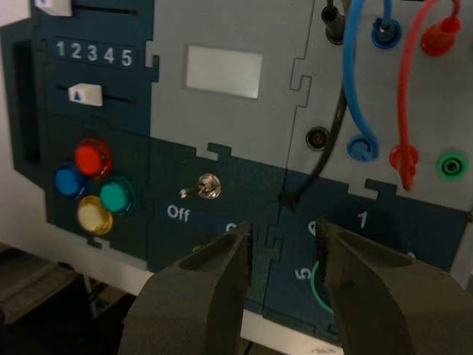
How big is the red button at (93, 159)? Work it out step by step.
Actual size ≈ 2.8 cm
Opposite edges: (93, 138), (93, 177)
Size in pixels = 177 - 138 = 39 px
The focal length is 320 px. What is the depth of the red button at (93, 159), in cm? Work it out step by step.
Distance from the camera = focal length * actual size / size in pixels = 320 * 2.8 / 39 = 23.0 cm
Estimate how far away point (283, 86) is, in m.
0.17
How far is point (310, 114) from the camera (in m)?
0.17
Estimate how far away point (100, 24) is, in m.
0.20
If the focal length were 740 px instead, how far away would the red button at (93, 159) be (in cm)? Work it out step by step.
Distance from the camera = focal length * actual size / size in pixels = 740 * 2.8 / 39 = 53.1 cm
